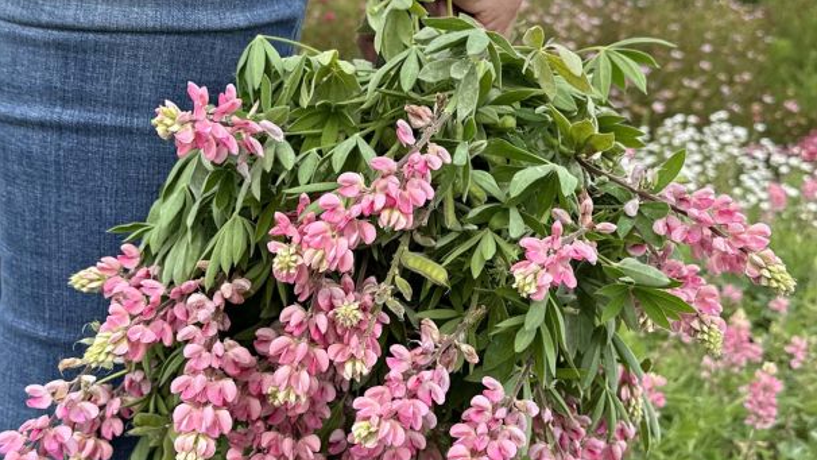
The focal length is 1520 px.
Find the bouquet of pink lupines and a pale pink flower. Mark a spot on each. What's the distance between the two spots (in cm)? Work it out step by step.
Bouquet of pink lupines: at (382, 319), depth ≈ 80.6 cm
Pale pink flower: at (550, 262), depth ≈ 77.6 cm
Gap across the image ≈ 9.1 cm
Depth gap = 80.6 - 77.6 = 3.0 cm
Total distance = √(gap across the image² + depth gap²) = √(9.1² + 3.0²) = 9.6 cm
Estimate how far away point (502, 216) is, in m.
0.820
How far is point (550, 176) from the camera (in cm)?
80.9
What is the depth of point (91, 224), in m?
0.909
